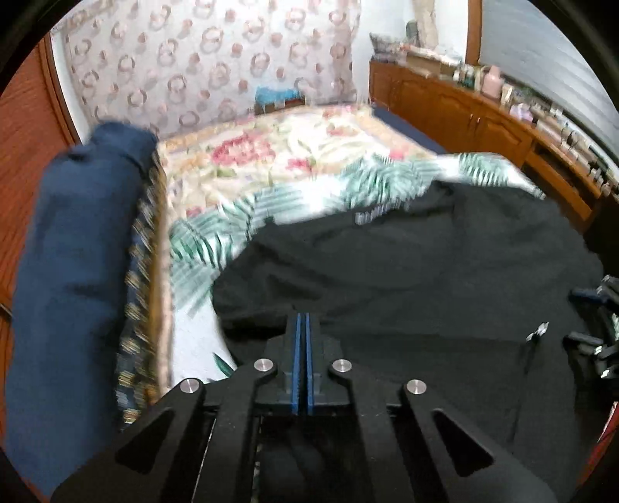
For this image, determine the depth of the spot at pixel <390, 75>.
1.40 m

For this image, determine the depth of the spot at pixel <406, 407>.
0.06 m

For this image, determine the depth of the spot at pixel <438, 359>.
0.13 m

